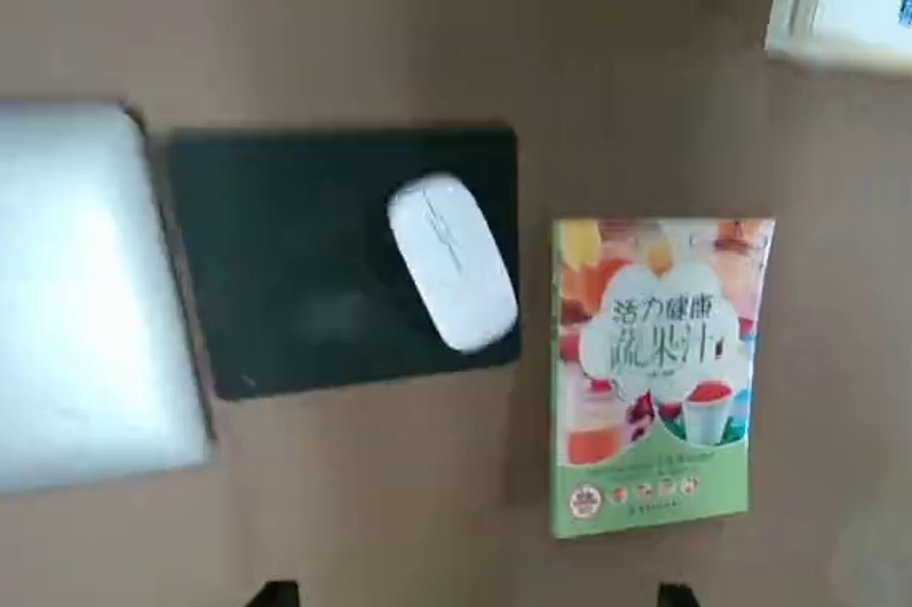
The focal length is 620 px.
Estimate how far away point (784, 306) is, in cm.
52.1
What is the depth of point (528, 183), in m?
0.413
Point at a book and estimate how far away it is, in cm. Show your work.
Position in the image: (657, 298)
Opposite edges: (662, 220), (662, 522)
Apparent size = 522 - 220 = 302 px
True size ≈ 24.1 cm
Depth = focal length × true size / apparent size = 620 × 24.1 / 302 = 49.5 cm
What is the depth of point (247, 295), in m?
0.380
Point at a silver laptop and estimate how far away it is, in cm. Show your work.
Position in the image: (101, 402)
Opposite edges: (104, 104), (104, 478)
Apparent size = 478 - 104 = 374 px
True size ≈ 21.8 cm
Depth = focal length × true size / apparent size = 620 × 21.8 / 374 = 36.1 cm
